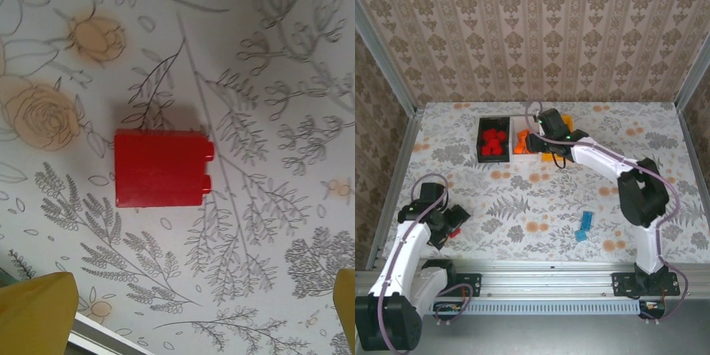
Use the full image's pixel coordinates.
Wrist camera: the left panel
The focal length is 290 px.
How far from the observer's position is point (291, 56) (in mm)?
129

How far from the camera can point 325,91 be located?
137mm

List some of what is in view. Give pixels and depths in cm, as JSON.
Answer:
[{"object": "red brick", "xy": [161, 168], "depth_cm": 12.6}]

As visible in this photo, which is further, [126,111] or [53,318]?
[126,111]

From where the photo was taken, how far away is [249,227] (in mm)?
157

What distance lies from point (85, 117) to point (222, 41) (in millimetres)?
68

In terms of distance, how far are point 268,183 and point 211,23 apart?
3.21 inches

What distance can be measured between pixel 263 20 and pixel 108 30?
0.066m

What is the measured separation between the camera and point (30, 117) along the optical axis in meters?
0.123

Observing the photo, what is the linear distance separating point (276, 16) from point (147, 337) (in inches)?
7.25

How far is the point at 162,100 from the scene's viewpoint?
0.420 feet

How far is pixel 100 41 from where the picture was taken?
4.62 inches

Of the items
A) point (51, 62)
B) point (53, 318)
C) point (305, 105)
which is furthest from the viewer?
point (305, 105)

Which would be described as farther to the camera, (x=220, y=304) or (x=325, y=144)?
(x=220, y=304)

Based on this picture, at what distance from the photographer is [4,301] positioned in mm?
75

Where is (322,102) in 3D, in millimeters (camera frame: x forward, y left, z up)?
(139, -73, 38)

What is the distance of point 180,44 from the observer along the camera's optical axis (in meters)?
0.121

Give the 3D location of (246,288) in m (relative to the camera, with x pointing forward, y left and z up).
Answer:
(0.171, -0.042, -0.068)
